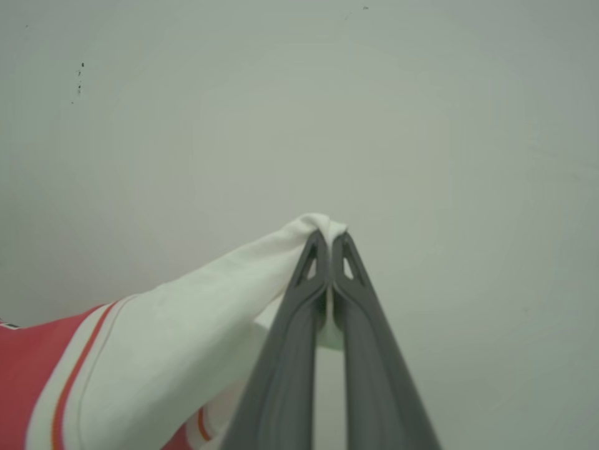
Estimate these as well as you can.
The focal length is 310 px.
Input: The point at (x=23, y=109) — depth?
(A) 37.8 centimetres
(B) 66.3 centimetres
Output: (A) 37.8 centimetres
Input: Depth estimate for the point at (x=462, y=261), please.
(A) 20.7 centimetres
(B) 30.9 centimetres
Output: (B) 30.9 centimetres
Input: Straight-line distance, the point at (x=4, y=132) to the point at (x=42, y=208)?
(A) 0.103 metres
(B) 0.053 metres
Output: (A) 0.103 metres
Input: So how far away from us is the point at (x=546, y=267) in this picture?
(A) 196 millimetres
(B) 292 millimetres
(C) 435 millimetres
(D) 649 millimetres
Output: (B) 292 millimetres
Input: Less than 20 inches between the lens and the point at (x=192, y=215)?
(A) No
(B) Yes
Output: (B) Yes
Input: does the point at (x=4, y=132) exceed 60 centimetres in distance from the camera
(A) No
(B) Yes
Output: (A) No
